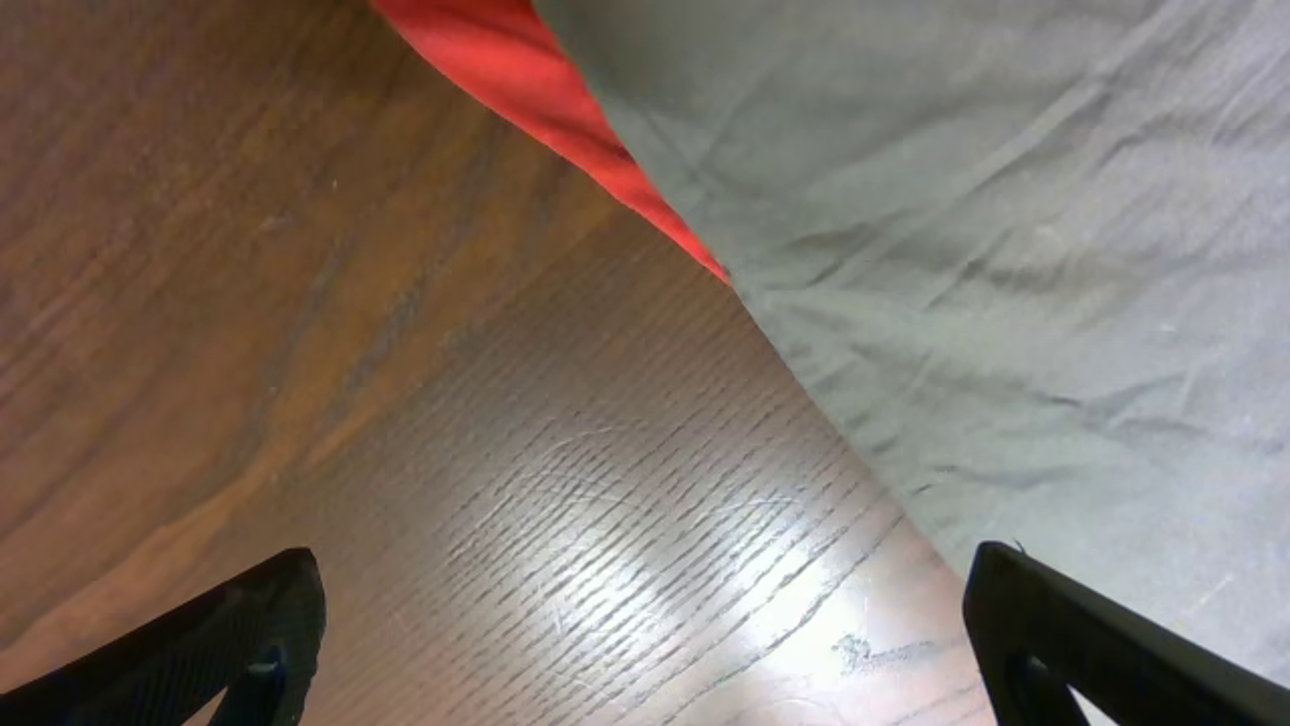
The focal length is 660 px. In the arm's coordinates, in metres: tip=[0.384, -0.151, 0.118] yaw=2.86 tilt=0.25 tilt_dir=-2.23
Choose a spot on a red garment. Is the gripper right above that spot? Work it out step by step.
Red garment: pixel (480, 39)
Going straight down, the gripper lands at: (605, 392)
Error right in the picture ≈ -0.035 m
Error up in the picture ≈ 0.104 m
Picture right, in the arm's axes = (cos(yaw), sin(yaw)) = (cos(2.86), sin(2.86)) = (-0.961, 0.278)
Picture up, in the arm's axes = (-sin(yaw), cos(yaw)) = (-0.278, -0.961)
Move = error right * picture right + error up * picture up = -0.035 * (-0.961, 0.278) + 0.104 * (-0.278, -0.961) = (0.005, -0.110) m
Target = tip + move = (0.384, -0.151) + (0.005, -0.110) = (0.389, -0.261) m
Distance to move = sqrt(0.005^2 + (-0.110)^2) = 0.110 m
Lined up (within 0.02 m)? 0.110 >= 0.02, so no
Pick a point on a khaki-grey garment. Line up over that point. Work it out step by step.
Khaki-grey garment: pixel (974, 178)
Going straight down, the gripper lands at: (605, 392)
Error right in the picture ≈ 0.108 m
Error up in the picture ≈ 0.069 m
Picture right, in the arm's axes = (cos(yaw), sin(yaw)) = (cos(2.86), sin(2.86)) = (-0.961, 0.278)
Picture up, in the arm's axes = (-sin(yaw), cos(yaw)) = (-0.278, -0.961)
Move = error right * picture right + error up * picture up = 0.108 * (-0.961, 0.278) + 0.069 * (-0.278, -0.961) = (-0.123, -0.036) m
Target = tip + move = (0.384, -0.151) + (-0.123, -0.036) = (0.261, -0.187) m
Distance to move = sqrt((-0.123)^2 + (-0.036)^2) = 0.128 m
Lined up before moving (within 0.02 m)? 0.128 >= 0.02, so no
